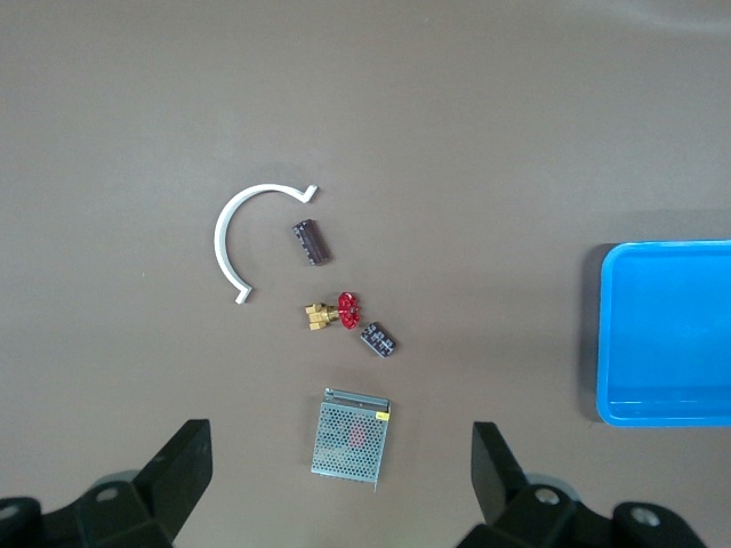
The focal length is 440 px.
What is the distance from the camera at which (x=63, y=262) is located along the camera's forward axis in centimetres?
65.8

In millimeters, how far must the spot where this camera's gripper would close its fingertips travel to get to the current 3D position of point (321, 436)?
515

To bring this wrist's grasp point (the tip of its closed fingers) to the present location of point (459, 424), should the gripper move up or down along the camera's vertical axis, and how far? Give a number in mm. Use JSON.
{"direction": "down", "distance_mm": 157}

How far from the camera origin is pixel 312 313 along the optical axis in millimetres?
631

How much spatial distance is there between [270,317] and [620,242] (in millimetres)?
518

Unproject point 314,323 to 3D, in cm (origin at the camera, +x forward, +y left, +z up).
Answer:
(63.3, 7.8, -6.4)

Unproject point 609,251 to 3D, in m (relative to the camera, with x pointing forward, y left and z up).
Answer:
(0.596, -0.325, 0.037)

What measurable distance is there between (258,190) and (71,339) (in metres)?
0.375

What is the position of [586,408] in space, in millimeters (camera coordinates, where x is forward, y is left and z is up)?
(656, -324, -193)

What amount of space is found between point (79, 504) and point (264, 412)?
599 millimetres

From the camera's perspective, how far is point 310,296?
652 millimetres

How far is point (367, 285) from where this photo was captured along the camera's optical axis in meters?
0.647

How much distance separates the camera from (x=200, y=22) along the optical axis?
61.3 cm

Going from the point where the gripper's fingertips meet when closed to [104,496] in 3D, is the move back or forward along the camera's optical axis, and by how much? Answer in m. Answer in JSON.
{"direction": "back", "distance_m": 0.061}

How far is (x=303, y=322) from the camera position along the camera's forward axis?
0.656m

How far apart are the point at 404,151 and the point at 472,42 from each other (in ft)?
0.563

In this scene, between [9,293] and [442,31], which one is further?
[9,293]

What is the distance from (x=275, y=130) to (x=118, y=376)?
1.453 ft

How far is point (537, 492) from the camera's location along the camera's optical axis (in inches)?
4.20

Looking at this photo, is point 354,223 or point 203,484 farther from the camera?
point 354,223

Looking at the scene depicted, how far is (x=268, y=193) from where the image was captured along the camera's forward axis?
63.7 cm

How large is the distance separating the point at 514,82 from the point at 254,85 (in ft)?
1.190

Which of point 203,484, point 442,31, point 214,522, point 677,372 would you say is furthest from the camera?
point 214,522

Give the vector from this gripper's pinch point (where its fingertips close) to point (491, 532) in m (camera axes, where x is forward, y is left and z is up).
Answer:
(-0.079, -0.034, 0.013)

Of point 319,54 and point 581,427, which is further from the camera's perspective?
point 581,427

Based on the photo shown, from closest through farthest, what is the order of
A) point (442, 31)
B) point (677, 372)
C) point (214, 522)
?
1. point (442, 31)
2. point (677, 372)
3. point (214, 522)

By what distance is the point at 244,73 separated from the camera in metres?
0.618
